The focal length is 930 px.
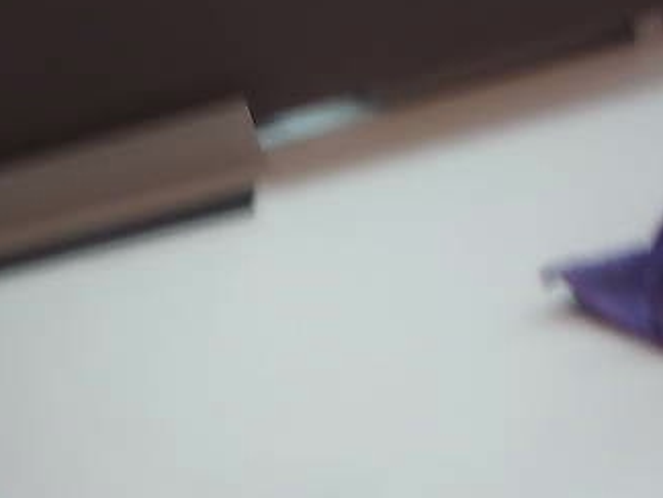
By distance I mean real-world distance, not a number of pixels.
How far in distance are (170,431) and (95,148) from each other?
0.380 metres

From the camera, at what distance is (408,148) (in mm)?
716

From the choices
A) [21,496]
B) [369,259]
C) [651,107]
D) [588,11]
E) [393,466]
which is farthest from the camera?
[588,11]

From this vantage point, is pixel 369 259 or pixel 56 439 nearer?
pixel 56 439

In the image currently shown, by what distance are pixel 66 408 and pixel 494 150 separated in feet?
1.120

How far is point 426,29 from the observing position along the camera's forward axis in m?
0.747

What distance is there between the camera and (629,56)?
747 millimetres

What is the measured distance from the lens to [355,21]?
745mm

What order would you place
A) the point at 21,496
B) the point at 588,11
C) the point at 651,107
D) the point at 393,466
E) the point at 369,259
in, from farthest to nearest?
the point at 588,11
the point at 651,107
the point at 369,259
the point at 21,496
the point at 393,466

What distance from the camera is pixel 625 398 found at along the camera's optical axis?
1.294 feet

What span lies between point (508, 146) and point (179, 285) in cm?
24.9

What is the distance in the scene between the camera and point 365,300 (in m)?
0.530

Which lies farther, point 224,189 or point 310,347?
point 224,189

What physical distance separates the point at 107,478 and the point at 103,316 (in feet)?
0.591

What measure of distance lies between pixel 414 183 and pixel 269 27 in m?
0.196

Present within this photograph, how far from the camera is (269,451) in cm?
43.2

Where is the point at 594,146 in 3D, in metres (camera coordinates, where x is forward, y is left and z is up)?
(0.620, -0.171, 0.067)

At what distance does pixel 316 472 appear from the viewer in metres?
0.409

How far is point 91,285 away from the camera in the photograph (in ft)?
2.175

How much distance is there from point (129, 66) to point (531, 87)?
327mm

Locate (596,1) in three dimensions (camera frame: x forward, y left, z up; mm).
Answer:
(733, -203, 190)

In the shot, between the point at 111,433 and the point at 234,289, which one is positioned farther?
the point at 234,289

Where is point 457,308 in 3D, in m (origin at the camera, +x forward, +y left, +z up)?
(0.493, -0.066, -0.031)
